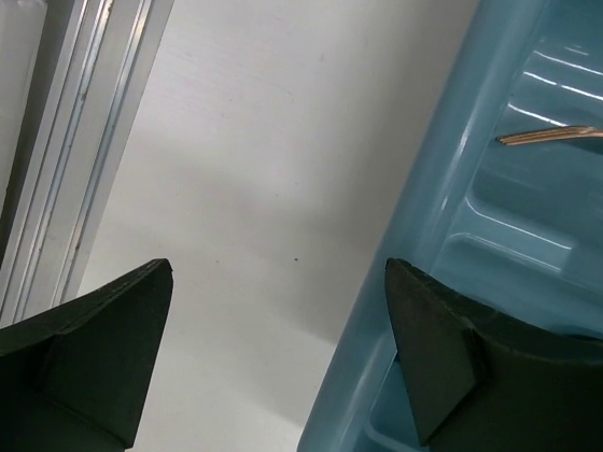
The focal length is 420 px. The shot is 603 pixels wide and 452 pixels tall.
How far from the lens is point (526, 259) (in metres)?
0.216

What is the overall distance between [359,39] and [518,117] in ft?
0.316

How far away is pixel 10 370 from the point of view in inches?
2.54

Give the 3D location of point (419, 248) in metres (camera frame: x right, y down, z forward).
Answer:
(0.046, 0.009, 0.164)

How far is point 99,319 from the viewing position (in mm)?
94

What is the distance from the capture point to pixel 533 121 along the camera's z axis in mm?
216

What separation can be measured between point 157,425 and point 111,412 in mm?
218

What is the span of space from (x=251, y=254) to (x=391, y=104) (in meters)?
0.122

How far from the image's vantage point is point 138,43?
0.277 metres

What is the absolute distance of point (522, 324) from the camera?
88mm

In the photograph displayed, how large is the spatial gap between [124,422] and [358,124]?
0.628 feet

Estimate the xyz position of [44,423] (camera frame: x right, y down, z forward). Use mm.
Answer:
(-46, 35, 74)

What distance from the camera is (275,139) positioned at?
254 mm

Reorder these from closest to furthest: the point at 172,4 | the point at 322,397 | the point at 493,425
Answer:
the point at 493,425 < the point at 322,397 < the point at 172,4

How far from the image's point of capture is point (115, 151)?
0.924ft

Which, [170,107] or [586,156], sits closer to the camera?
[586,156]

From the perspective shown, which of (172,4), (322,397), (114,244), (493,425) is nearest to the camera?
(493,425)

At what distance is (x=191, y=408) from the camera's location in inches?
11.13

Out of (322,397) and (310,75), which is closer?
(322,397)

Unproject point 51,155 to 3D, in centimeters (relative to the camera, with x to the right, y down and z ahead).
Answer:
(-18.9, -5.3, 31.0)

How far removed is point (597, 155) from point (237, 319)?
0.721 feet

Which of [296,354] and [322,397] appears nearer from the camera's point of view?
[322,397]

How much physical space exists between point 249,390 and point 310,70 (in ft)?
0.667
